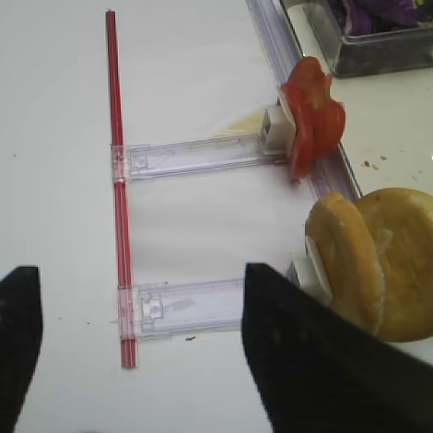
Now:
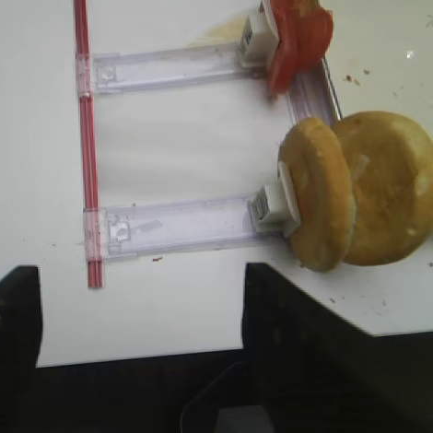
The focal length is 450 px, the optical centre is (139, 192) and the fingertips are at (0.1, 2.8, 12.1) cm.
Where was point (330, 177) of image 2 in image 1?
[354, 244]
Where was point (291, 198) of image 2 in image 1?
[321, 272]
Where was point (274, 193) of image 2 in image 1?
[303, 267]
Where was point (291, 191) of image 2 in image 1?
[320, 264]
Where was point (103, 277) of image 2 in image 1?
[137, 357]
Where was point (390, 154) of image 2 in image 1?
[412, 227]
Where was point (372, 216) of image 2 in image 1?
[403, 288]
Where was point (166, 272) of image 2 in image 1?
[199, 351]
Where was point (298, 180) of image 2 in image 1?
[325, 254]
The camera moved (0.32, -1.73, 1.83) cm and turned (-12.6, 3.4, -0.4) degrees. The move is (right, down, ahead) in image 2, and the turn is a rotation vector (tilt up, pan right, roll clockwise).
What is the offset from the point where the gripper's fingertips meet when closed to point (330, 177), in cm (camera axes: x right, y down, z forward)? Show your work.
In image 1: (354, 244)
Lens distortion: small
Corrected for the turn = (354, 244) rotated by (12.6, -3.4, 0.4) degrees = (322, 146)
Disparity in y = 146 − 177 = -31 px
Pixels from centre = 146 − 192 = -46 px
Depth = (focal length × move down − pixels from centre × move ahead) / disparity = (450 × (-1.73) − (-46) × 1.83) / (-31) = (-778.5 − (-84.18)) / (-31) = -694.32 / (-31) = 22.4 cm
Right of the camera = (x − centre x) × depth / focal length = (330 − 139) × 22.4 / 450 = 9.5 cm
Down from the camera = (y − centre y) × depth / focal length = (177 − 192) × 22.4 / 450 = -0.7 cm
Offset = (right, down, depth) − fingertips = (9.5, -0.7, 22.4) − (0.1, 2.8, 12.1) = (9.4, -3.5, 10.3) cm
Between the fingers? no
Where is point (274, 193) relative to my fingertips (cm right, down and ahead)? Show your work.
In image 1: (303, 267)
Lens distortion: small
Corrected for the turn = (303, 267) rotated by (12.6, -3.4, 0.4) degrees = (271, 168)
Disparity in y = 168 − 193 = -25 px
Pixels from centre = 168 − 192 = -24 px
Depth = (focal length × move down − pixels from centre × move ahead) / disparity = (450 × (-1.73) − (-24) × 1.83) / (-25) = (-778.5 − (-43.92)) / (-25) = -734.58 / (-25) = 29.4 cm
Right of the camera = (x − centre x) × depth / focal length = (274 − 139) × 29.4 / 450 = 8.8 cm
Down from the camera = (y − centre y) × depth / focal length = (193 − 192) × 29.4 / 450 = 0.1 cm
Offset = (right, down, depth) − fingertips = (8.8, 0.1, 29.4) − (0.1, 2.8, 12.1) = (8.7, -2.7, 17.3) cm
Between the fingers? no
